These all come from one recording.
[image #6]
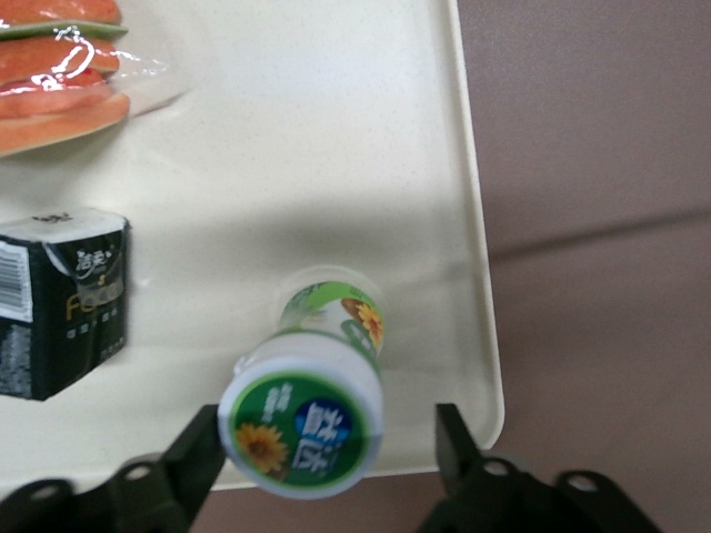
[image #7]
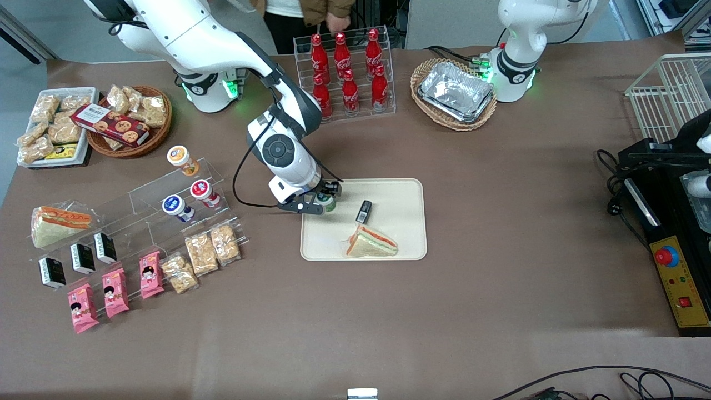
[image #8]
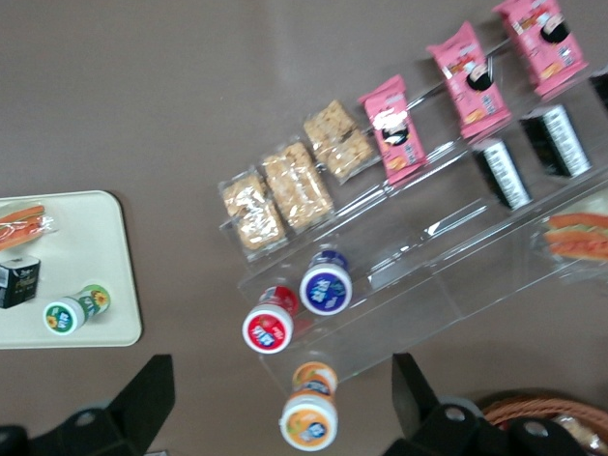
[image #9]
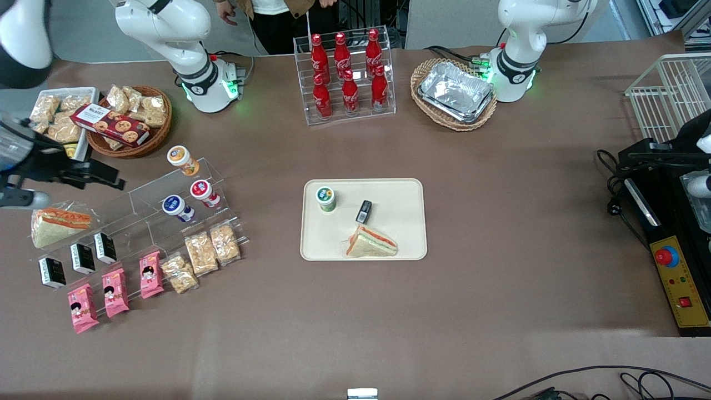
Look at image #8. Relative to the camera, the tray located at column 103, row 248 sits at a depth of 61.5 cm.
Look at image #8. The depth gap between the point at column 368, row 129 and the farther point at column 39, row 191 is 10.4 cm.
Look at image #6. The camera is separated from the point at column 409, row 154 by 19.0 cm.
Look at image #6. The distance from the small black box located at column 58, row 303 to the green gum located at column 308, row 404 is 12.0 cm.
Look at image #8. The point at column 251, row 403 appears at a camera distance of 63.6 cm.
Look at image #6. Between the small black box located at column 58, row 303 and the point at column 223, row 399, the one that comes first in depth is the point at column 223, row 399.
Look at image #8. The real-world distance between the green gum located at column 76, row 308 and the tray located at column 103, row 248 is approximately 10.6 cm.
